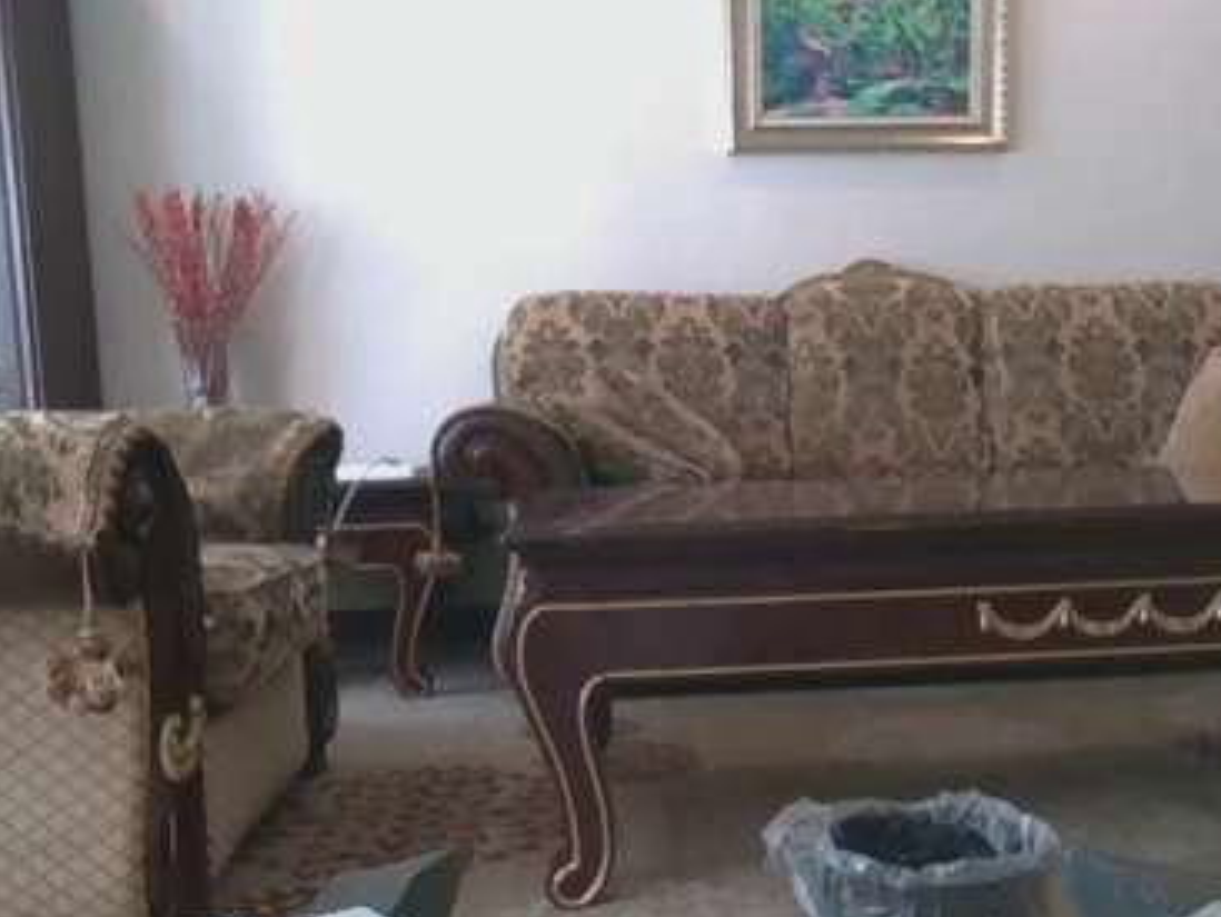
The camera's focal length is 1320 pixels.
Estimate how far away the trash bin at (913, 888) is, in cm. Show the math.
True size: about 21.7 cm
Edge pixels: (792, 888), (1042, 888)
Size in the image = 1042 - 792 = 250 px
Depth = focal length * true size / size in the image = 1320 * 21.7 / 250 = 114.6 cm
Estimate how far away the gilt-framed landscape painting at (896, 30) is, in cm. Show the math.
True size: about 78.5 cm
Edge pixels: (732, 30), (1005, 30)
Size in the image = 1005 - 732 = 273 px
Depth = focal length * true size / size in the image = 1320 * 78.5 / 273 = 379.6 cm
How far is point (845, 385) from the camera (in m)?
3.53
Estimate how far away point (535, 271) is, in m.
3.75
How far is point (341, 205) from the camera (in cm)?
369.3
